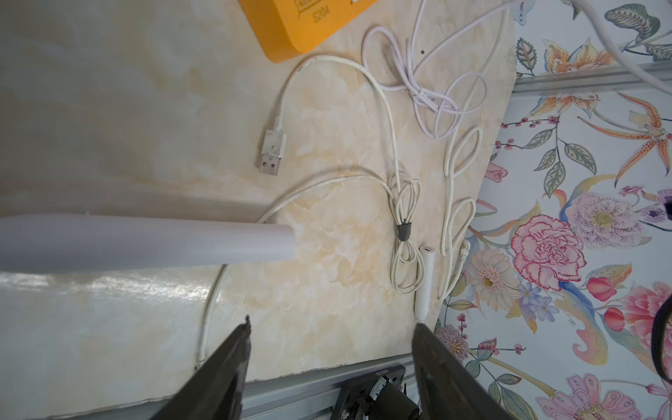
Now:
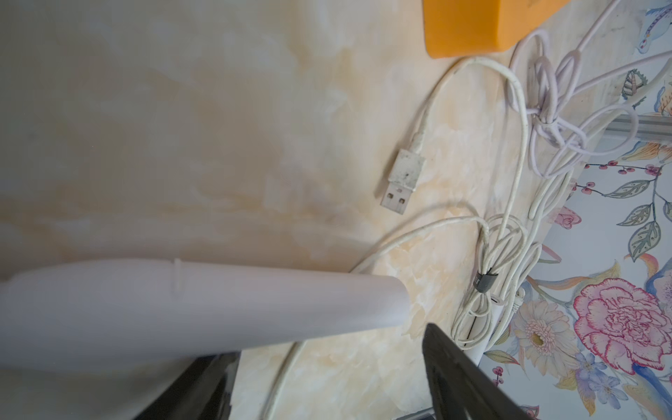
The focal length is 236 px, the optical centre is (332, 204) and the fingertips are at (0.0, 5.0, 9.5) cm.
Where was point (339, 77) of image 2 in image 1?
[193, 88]
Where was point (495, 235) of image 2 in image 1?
[396, 189]
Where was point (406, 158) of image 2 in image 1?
[270, 135]
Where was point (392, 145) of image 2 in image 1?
[260, 128]
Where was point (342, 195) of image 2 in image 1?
[224, 168]
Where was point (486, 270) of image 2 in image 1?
[400, 221]
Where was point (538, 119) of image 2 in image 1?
[410, 92]
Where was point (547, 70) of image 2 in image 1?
[396, 54]
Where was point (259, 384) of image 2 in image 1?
[191, 317]
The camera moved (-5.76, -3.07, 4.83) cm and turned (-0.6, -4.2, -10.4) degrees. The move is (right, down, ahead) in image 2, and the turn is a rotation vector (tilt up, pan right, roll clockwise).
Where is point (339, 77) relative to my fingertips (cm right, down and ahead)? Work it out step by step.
Same point in image 1: (193, 88)
Lens distortion: small
With the camera's turn undone = (193, 88) rotated by (0.6, 4.2, 10.4) degrees = (237, 68)
Shift in x = 237 − 339 = -102 px
Pixels from centre = 237 − 332 = -95 px
Depth = (focal length × move right − pixels from centre × move ahead) ÷ shift = (236 × (-5.76) − (-95) × 4.83) ÷ (-102) = (-1359.36 − (-458.85)) ÷ (-102) = -900.51 ÷ (-102) = 8.8 cm
Right of the camera ≈ 0.2 cm
Down from the camera ≈ -4.4 cm
From the fingertips = (right, down, depth) − fingertips = (0.2, -4.4, 8.8) − (0.0, 5.0, 9.5) = (0.2, -9.4, -0.7) cm
Is that point where the fingertips would close? no
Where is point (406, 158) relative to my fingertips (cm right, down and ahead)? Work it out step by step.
Same point in image 1: (270, 135)
Lens distortion: small
With the camera's turn undone = (270, 135) rotated by (0.6, 4.2, 10.4) degrees = (301, 125)
Shift in x = 301 − 406 = -105 px
Pixels from centre = 301 − 332 = -31 px
Depth = (focal length × move right − pixels from centre × move ahead) ÷ shift = (236 × (-5.76) − (-31) × 4.83) ÷ (-105) = (-1359.36 − (-149.73)) ÷ (-105) = -1209.63 ÷ (-105) = 11.5 cm
Right of the camera = (x − centre x) × depth ÷ focal length = (406 − 332) × 11.5 ÷ 236 = 3.6 cm
Down from the camera = (y − centre y) × depth ÷ focal length = (158 − 204) × 11.5 ÷ 236 = -2.2 cm
From the fingertips = (right, down, depth) − fingertips = (3.6, -2.2, 11.5) − (0.0, 5.0, 9.5) = (3.6, -7.2, 2.0) cm
Is that point where the fingertips would close? no
